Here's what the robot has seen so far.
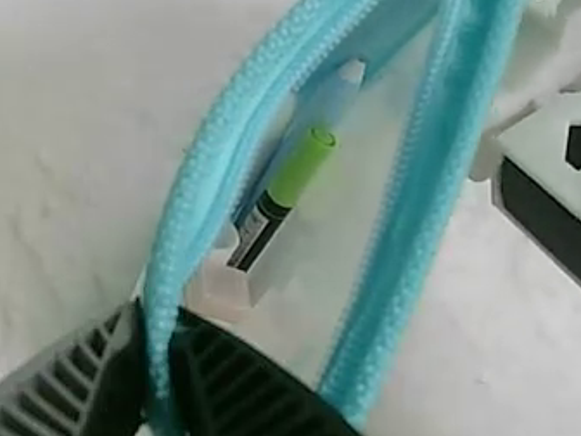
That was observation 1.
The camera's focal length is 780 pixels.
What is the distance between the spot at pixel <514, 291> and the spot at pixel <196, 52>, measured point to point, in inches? approx. 6.6 inches
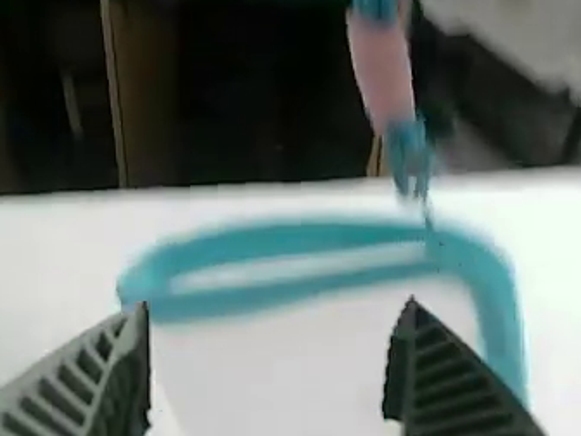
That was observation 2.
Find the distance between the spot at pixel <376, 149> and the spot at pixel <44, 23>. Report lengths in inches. approx. 39.6 inches
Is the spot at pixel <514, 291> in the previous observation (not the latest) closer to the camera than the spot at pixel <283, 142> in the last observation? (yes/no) yes
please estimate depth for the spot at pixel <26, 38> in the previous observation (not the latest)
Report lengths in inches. approx. 13.7 inches
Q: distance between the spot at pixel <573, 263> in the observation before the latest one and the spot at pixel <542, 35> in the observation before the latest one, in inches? approx. 2.3 inches
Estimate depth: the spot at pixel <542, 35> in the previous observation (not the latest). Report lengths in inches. approx. 8.1 inches
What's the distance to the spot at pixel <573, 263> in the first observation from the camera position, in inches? approx. 8.0 inches
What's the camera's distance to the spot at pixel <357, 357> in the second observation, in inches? approx. 20.1 inches
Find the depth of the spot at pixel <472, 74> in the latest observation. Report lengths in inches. approx. 97.6 inches
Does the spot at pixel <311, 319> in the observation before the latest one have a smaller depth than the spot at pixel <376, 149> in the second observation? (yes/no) yes
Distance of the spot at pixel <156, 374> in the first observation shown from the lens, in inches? approx. 4.9 inches
